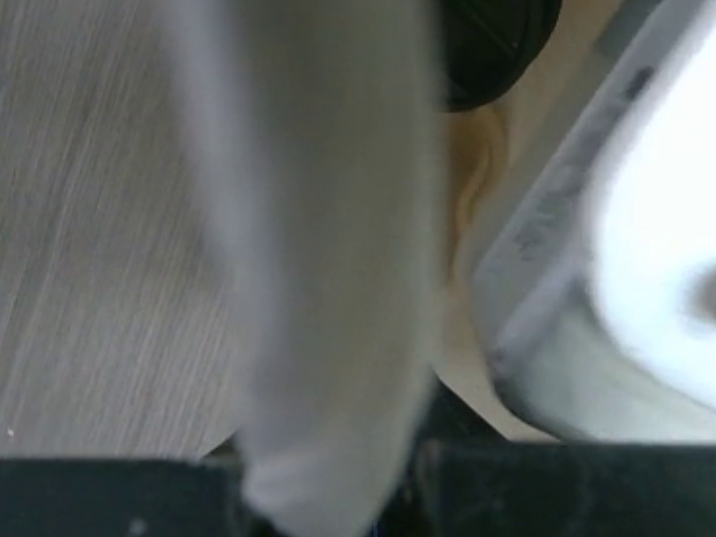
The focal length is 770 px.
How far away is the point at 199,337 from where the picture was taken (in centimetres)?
37.6

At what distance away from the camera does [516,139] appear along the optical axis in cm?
33.9

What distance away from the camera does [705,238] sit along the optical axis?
0.064 metres

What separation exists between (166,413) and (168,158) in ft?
0.411

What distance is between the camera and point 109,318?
1.196ft

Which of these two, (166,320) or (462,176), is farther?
(166,320)

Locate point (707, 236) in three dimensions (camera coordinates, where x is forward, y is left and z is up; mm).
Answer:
(63, -30, 3)

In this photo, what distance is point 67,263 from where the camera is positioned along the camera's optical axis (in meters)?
0.354

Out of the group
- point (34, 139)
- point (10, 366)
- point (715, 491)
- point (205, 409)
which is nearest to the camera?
point (715, 491)

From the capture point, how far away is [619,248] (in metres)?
0.066

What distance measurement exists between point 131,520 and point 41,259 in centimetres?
34.5

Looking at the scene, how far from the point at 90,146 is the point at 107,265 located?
0.181 ft

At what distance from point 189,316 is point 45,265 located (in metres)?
0.069

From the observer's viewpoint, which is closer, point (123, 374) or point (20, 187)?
point (20, 187)

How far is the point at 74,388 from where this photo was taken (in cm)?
37.0

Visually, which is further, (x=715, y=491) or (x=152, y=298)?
(x=152, y=298)

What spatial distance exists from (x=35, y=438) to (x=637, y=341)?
1.180 ft

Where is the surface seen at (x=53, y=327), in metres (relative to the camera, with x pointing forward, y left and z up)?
(0.360, 0.141, -0.027)

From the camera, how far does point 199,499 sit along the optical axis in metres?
0.034

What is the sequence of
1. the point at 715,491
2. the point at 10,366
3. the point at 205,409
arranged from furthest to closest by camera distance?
the point at 205,409
the point at 10,366
the point at 715,491

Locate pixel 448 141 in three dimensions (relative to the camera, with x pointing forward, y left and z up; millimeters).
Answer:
(337, -40, 57)

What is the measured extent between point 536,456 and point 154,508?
0.057ft

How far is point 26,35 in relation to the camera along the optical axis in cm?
32.6
